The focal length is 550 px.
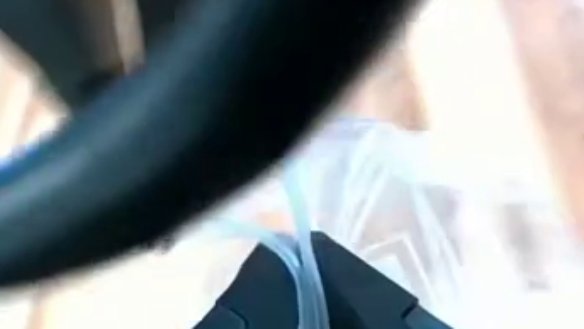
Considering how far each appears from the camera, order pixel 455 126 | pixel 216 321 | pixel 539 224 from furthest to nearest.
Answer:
pixel 455 126 > pixel 539 224 > pixel 216 321

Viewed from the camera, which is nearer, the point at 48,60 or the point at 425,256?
the point at 48,60

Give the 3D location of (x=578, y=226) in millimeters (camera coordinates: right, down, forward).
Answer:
(133, 29, 270)

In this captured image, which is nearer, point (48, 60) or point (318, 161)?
point (48, 60)

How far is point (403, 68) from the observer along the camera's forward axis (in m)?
0.348

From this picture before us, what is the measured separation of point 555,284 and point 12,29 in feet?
0.803

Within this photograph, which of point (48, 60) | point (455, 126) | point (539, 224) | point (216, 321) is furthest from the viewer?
point (455, 126)

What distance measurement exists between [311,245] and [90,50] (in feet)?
0.242

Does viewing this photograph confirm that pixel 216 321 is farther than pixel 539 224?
No

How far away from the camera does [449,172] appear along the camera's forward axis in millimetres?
302

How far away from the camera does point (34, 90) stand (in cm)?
45.2

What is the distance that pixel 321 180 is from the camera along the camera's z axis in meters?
0.322

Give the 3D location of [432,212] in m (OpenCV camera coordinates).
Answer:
(0.072, 0.025, 0.293)

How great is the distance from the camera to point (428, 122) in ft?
1.060

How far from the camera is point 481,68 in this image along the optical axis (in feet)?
1.086

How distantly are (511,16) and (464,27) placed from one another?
2.7 cm

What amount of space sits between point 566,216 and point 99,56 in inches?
9.16

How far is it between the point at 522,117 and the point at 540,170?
0.033 meters

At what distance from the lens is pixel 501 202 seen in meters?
0.286

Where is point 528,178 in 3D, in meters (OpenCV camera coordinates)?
(0.118, 0.007, 0.289)

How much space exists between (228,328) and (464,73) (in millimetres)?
296

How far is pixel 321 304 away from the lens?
0.085 meters

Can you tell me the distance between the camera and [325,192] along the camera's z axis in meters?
0.317
